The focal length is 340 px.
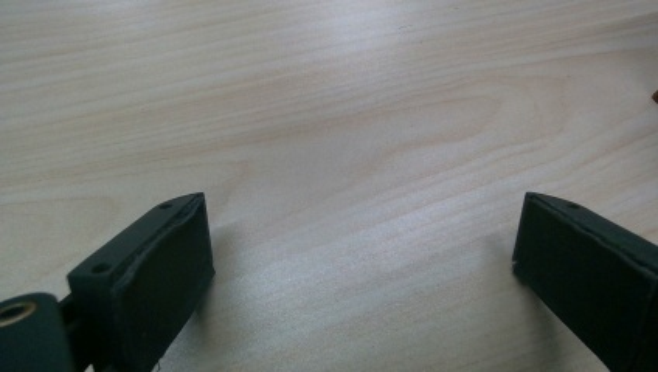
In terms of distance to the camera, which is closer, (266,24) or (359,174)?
(359,174)

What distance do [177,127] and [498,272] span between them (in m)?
0.118

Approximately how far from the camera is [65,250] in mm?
102

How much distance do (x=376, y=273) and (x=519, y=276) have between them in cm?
4.1

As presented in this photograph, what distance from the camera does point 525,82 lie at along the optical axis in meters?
0.133

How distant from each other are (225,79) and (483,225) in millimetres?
109

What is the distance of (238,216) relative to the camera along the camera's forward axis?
0.350ft

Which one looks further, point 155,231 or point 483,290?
point 483,290

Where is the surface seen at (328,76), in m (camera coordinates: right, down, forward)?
(0.000, -0.044, 0.135)

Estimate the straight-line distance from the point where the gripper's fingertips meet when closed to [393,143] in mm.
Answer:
27

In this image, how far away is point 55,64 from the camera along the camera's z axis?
0.138m

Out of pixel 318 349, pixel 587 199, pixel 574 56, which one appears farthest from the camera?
pixel 574 56

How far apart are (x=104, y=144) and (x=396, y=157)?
0.104m

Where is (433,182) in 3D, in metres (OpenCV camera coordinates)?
(0.035, -0.001, 0.113)

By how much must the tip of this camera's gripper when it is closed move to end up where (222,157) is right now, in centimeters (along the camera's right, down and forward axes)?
(-4.7, -1.8, 0.4)

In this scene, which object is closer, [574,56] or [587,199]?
[587,199]

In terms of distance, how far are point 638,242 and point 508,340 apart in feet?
0.136

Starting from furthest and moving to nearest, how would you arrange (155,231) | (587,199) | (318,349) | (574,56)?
(574,56) → (587,199) → (318,349) → (155,231)

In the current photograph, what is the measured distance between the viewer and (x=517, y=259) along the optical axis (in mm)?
94

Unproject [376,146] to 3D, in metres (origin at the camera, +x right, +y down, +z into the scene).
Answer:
(0.017, -0.014, 0.119)

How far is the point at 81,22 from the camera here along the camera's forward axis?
0.492ft

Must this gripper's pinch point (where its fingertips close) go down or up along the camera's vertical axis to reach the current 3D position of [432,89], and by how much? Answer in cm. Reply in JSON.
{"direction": "up", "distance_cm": 4.5}

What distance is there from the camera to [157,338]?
2.38 inches

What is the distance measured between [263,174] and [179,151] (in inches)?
1.26

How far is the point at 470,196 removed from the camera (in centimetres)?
11.0

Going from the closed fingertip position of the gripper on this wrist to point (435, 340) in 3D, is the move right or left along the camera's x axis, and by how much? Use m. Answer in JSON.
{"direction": "right", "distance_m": 0.019}

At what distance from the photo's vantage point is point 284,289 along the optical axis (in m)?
0.096
